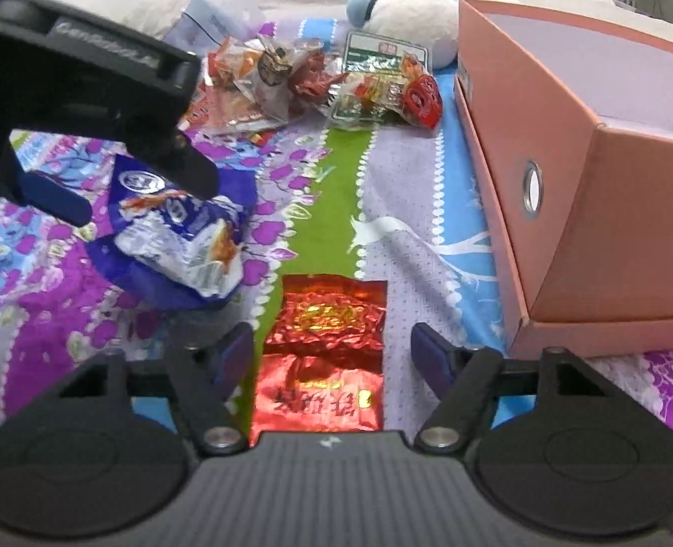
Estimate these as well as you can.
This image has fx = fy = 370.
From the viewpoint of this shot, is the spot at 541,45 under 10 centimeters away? No.
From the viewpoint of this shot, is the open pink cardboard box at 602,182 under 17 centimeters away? Yes.
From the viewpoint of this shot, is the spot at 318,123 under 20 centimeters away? No.
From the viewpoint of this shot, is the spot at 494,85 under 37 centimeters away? Yes.
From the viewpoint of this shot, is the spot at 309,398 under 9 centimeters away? No.
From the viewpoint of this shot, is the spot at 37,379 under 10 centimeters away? No.
